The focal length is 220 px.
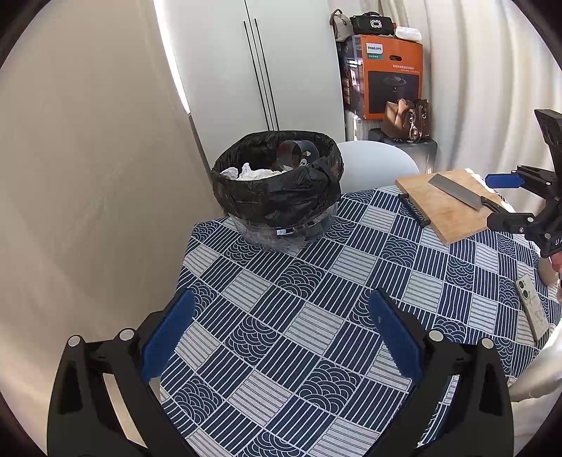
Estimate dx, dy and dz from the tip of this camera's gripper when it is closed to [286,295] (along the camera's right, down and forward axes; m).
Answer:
(0.011, 0.086, 0.249)

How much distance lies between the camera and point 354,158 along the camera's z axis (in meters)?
0.651

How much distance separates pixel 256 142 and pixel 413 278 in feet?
1.472

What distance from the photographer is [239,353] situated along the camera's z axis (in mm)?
310

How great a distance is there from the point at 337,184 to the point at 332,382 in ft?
0.997

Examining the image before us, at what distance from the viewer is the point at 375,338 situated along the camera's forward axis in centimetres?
28.9

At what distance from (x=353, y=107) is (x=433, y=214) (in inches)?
41.36

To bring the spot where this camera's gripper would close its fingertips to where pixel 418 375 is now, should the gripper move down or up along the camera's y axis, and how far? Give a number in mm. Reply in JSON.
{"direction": "down", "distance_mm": 20}

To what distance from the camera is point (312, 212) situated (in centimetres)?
34.9

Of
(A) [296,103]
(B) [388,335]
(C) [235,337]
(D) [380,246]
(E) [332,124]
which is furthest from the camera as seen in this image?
(E) [332,124]

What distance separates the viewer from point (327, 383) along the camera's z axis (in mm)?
254

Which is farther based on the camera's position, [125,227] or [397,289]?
[125,227]

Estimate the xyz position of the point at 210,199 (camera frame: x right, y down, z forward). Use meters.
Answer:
(-0.472, -0.194, 1.401)

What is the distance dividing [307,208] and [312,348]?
221 mm

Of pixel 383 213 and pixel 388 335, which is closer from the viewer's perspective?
pixel 388 335

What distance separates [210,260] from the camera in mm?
470

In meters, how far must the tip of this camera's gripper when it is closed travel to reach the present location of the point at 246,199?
0.231

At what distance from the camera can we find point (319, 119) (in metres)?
1.307

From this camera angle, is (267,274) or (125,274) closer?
(267,274)

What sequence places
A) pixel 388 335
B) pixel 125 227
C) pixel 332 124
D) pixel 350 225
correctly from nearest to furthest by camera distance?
pixel 388 335
pixel 350 225
pixel 125 227
pixel 332 124

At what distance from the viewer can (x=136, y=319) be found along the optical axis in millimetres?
466

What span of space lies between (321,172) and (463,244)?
382 millimetres

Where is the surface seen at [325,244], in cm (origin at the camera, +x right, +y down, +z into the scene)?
(9.5, 3.4, 45.0)

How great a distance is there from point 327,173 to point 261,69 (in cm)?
115.6

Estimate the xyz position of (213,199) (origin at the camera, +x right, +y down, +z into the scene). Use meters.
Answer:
(-0.475, -0.205, 1.479)

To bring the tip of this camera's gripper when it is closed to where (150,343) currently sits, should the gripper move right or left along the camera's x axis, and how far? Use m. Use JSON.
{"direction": "left", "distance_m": 0.050}

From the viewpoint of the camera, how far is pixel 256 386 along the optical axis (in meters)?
0.265
